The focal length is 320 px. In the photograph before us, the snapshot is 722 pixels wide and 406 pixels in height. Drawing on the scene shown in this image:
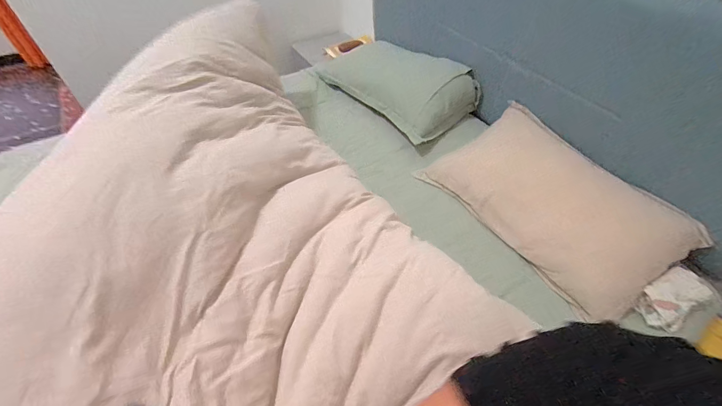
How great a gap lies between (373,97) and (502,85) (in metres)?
0.489

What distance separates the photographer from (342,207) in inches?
29.56

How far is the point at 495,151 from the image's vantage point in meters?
1.020

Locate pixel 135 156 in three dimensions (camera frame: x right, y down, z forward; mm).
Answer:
(-394, -81, 567)

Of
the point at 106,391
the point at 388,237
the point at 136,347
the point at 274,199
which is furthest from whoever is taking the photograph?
the point at 274,199

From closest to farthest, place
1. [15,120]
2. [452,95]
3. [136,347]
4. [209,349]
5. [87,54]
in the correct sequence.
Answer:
1. [136,347]
2. [209,349]
3. [452,95]
4. [87,54]
5. [15,120]

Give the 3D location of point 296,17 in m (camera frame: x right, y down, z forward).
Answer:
(-0.505, -1.456, 2.544)

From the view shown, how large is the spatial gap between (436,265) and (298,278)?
26.2 centimetres

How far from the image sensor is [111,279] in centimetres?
47.4

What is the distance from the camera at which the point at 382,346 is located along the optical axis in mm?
541

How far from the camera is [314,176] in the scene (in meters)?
0.796

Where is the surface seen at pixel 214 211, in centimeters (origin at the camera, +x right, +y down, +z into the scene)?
(-27.1, 1.6, 60.0)

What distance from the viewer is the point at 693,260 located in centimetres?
86.1

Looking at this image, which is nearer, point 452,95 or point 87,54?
point 452,95

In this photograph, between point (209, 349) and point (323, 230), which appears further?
point (323, 230)

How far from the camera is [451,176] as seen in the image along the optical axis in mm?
1056

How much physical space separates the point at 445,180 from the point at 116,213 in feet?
2.852

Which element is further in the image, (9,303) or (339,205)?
(339,205)

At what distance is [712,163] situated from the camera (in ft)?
3.101

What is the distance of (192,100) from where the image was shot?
0.741 meters

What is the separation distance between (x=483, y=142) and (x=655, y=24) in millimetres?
496

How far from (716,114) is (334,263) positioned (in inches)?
42.55

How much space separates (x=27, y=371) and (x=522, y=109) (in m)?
1.321
